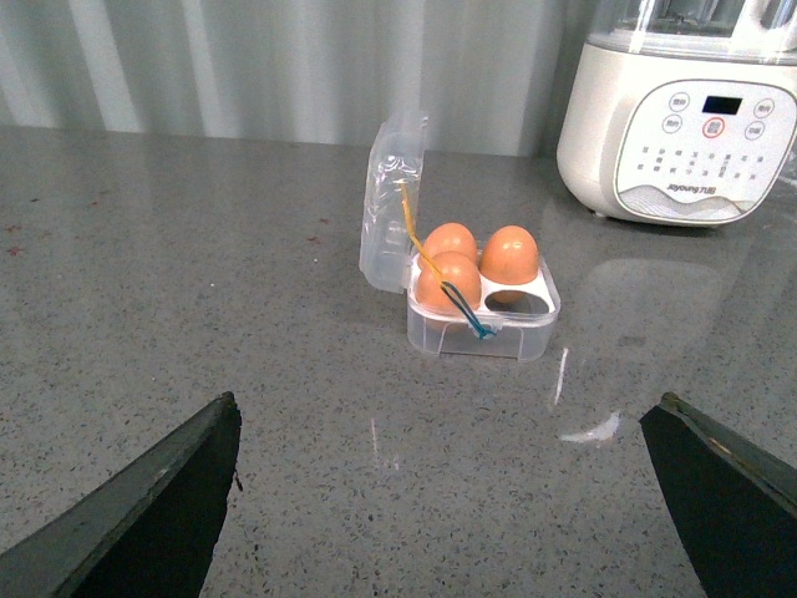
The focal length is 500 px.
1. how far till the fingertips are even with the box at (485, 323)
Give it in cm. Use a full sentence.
The box at (485, 323) lies ahead of the gripper tips, along the gripper axis, by 18.4 centimetres.
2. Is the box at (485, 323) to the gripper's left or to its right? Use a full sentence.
To reach the box at (485, 323), the hand has to go right.
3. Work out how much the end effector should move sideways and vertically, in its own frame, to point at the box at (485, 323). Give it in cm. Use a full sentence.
The in-plane displacement from the gripper axis to the box at (485, 323) amounts to 4.6 centimetres to the right and 9.4 centimetres down.
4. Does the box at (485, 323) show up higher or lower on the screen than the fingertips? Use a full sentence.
In the shot, the box at (485, 323) appears higher than the fingertips.
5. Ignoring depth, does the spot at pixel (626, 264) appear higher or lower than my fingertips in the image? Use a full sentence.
The spot at pixel (626, 264) is higher in the image.
